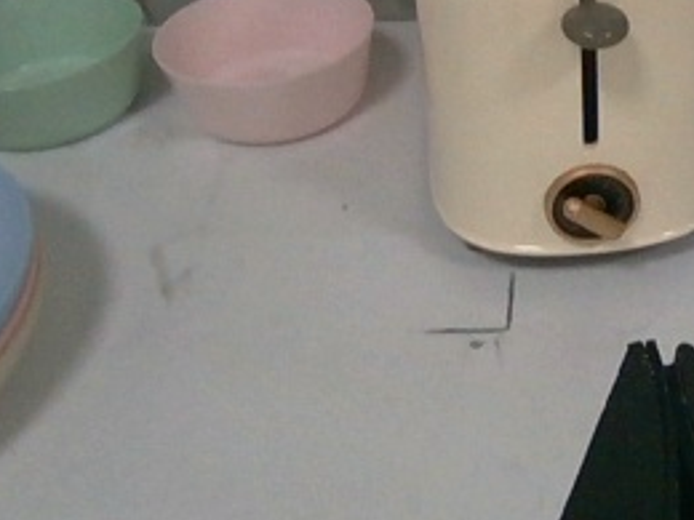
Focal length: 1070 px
lens-to-toaster at (580,25) distance (centimetres):
36.4
the surface at (468,86) depth estimate (centimetres):
41.4
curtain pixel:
Not in this picture.
